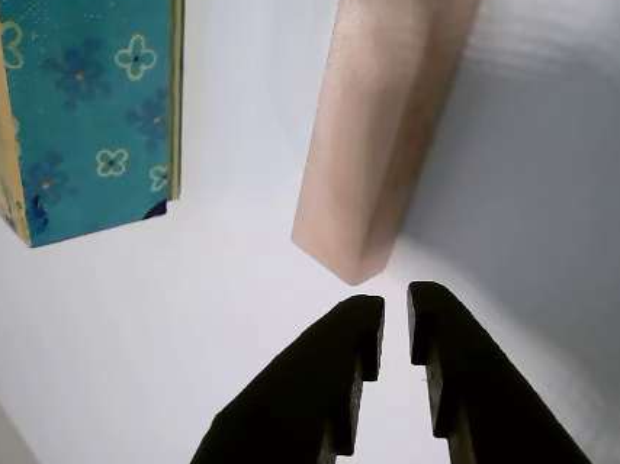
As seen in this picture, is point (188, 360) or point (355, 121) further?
point (188, 360)

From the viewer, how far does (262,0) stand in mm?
192

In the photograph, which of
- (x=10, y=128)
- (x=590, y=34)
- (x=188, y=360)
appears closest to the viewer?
(x=590, y=34)

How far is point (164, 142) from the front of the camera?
238mm

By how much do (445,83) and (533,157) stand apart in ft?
0.075

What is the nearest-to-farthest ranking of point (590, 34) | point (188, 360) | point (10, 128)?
point (590, 34), point (10, 128), point (188, 360)

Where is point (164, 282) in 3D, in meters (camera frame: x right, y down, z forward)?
(-0.050, 0.017, 0.268)

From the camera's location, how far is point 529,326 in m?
0.157

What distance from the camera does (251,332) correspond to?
0.234 metres

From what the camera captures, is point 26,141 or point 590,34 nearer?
point 590,34

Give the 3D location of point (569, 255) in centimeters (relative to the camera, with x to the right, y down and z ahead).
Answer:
(4.9, 0.4, 14.5)

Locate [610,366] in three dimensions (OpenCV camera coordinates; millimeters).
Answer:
(57, 26, 143)

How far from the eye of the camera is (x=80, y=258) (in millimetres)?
324

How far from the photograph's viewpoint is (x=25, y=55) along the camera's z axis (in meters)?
0.179

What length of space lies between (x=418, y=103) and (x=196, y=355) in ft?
0.472

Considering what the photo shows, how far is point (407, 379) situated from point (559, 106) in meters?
0.081

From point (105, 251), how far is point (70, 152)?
10.0cm

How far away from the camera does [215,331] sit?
0.250 m

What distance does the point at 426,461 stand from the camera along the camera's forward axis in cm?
18.9

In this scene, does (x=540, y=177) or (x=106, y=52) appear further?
(x=106, y=52)

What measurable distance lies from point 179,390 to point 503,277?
15.9 centimetres

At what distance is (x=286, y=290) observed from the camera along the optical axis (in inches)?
8.55
